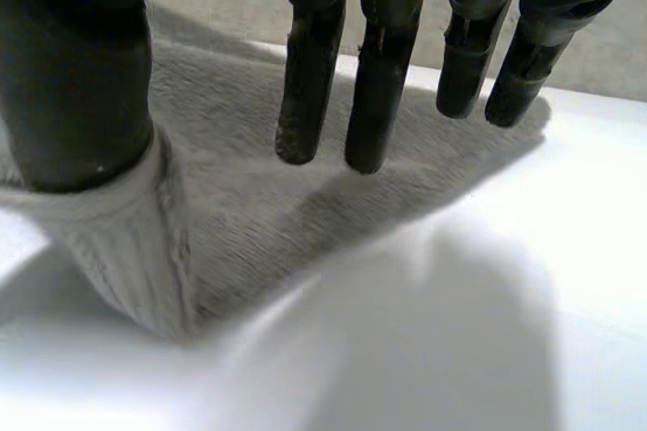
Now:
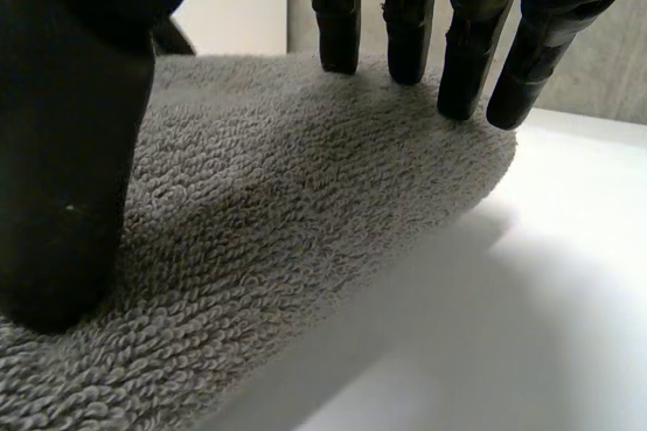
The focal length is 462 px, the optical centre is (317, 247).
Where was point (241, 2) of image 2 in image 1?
out of view
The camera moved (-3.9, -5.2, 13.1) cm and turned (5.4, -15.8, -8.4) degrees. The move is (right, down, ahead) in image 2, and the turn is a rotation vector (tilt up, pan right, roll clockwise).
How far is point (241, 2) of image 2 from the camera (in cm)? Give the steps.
In image 1: out of view, so can't triangulate
Estimated depth ~ 77.4 cm
